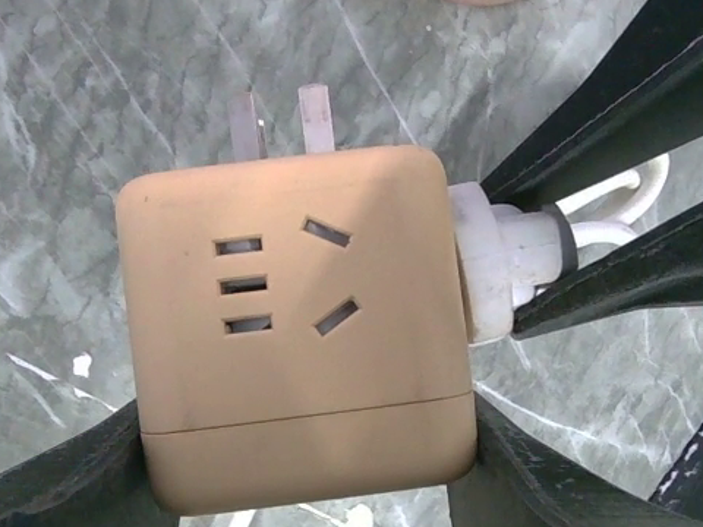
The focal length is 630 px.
Planning a pinch grasp on the tan cube socket @ (292, 262): how wide is it, in cm? Return JSON.
=> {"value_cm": 5.4}
For this image, determine the depth of the tan cube socket @ (292, 262). In cm, please. Return JSON.
=> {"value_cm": 10.2}
